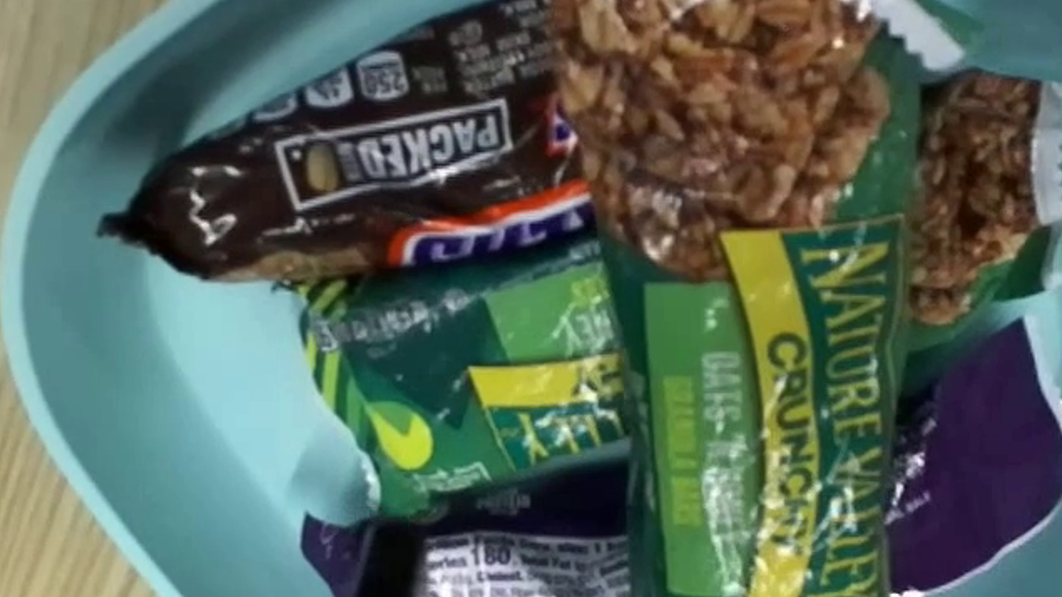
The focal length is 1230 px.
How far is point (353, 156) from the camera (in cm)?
19.8
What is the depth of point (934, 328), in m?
0.221
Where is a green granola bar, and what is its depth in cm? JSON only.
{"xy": [751, 393], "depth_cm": 18.4}
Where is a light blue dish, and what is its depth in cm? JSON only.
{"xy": [122, 341], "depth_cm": 22.3}
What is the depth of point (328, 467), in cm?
24.8
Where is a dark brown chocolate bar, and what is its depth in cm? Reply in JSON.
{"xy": [402, 139], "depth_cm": 19.8}
